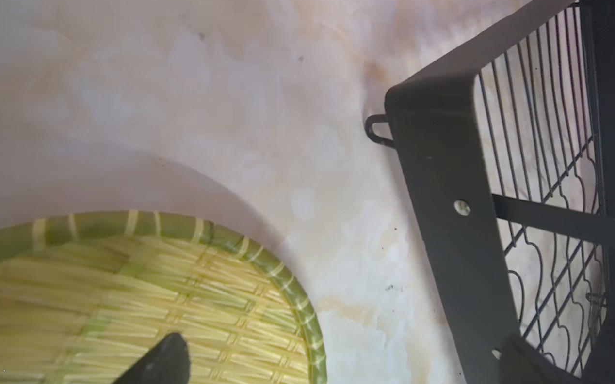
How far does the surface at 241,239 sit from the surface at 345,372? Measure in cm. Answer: about 12.0 cm
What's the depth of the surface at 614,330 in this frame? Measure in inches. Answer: about 15.0 in
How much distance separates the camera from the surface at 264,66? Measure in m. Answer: about 0.153 m
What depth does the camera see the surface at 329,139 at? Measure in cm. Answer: about 17.6 cm
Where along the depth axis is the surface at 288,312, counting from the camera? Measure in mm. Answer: about 155 mm
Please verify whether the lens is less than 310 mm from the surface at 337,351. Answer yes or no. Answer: yes
